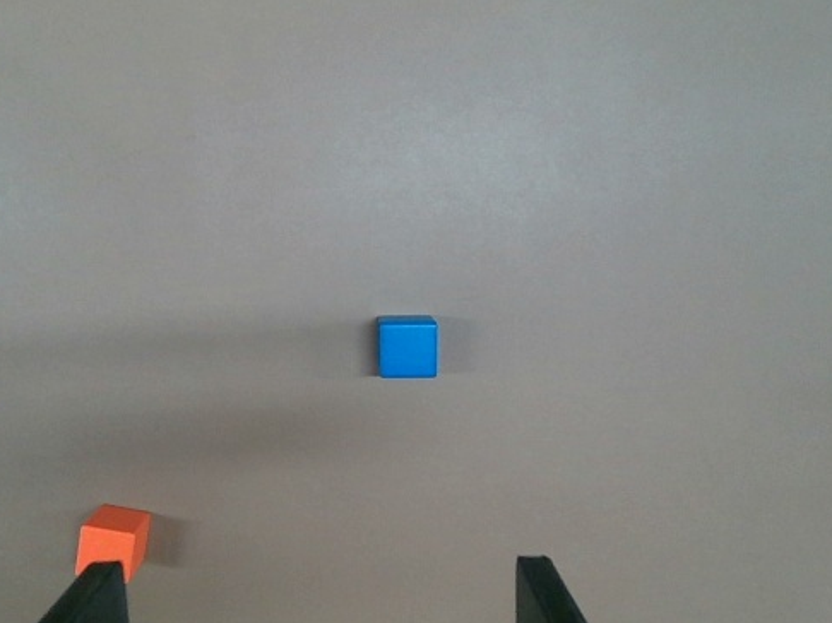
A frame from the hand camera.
Relative to the gripper's current aim, how far over and up or down is the blue block near <408, 338>? Roughly is fine. Right 5 centimetres, up 0 centimetres.
By how much should the gripper move forward to bring its tips level with the blue block near <408, 338>? Roughly is fine. Approximately 41 centimetres.
